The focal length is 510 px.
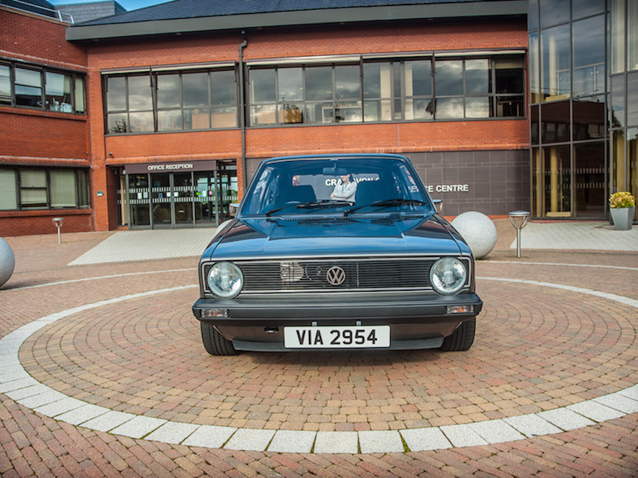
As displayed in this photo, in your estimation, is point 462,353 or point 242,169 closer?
point 462,353

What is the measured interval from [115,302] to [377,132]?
52.3 ft

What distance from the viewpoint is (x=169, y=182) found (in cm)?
2210

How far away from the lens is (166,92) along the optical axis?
22049mm

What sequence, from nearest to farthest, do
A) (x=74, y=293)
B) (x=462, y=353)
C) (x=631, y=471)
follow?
(x=631, y=471) < (x=462, y=353) < (x=74, y=293)

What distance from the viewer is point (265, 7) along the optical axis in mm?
23026

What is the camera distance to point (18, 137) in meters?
20.3

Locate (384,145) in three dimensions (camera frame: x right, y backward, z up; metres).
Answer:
(2.71, -21.14, 3.89)

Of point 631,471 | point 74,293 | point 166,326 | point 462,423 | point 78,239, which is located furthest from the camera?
point 78,239

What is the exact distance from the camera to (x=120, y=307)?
6.66 metres

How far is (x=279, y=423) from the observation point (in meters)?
3.02

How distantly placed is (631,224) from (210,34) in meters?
17.4

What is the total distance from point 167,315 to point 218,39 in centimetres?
1840

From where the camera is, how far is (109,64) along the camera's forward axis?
72.5 ft

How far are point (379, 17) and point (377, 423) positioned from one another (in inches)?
798

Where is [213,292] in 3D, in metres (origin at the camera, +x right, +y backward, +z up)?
(-0.74, -3.53, -0.37)

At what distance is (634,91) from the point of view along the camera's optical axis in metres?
16.7

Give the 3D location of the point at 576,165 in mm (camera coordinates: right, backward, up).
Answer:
(9664, -19305, 2776)

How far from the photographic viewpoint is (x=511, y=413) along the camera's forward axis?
10.1 ft

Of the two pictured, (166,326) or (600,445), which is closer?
(600,445)

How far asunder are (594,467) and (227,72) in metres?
21.9

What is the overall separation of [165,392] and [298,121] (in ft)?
61.9
